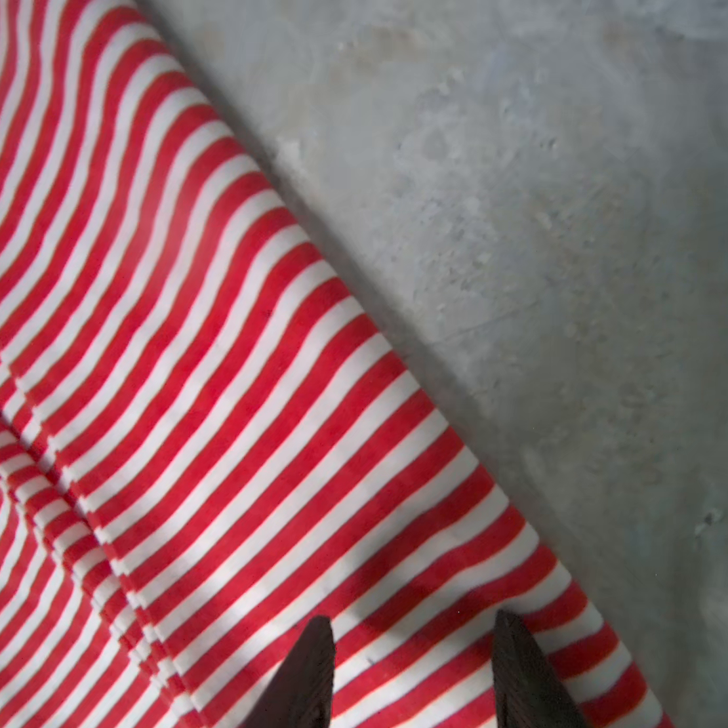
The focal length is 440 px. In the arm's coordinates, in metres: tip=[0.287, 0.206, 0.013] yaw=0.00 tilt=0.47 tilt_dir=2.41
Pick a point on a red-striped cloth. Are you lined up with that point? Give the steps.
Red-striped cloth: at (150, 457)
Spot straight below the gripper: (406, 634)
Offset right in the image ~ -0.072 m
Offset up in the image ~ 0.029 m
Image right, in the arm's axes = (cos(yaw), sin(yaw)) = (cos(0.00), sin(0.00)) = (1.000, 0.000)
Image up, in the arm's axes = (-sin(yaw), cos(yaw)) = (0.000, 1.000)
Move = offset right * image right + offset up * image up = -0.072 * (1.000, 0.000) + 0.029 * (0.000, 1.000) = (-0.072, 0.029) m
Goal = tip + move = (0.287, 0.206) + (-0.072, 0.029) = (0.215, 0.235) m
Length of the move = sqrt((-0.072)**2 + 0.029**2) = 0.078 m
Lined up (within 0.02 m)? 0.078 >= 0.02, so no
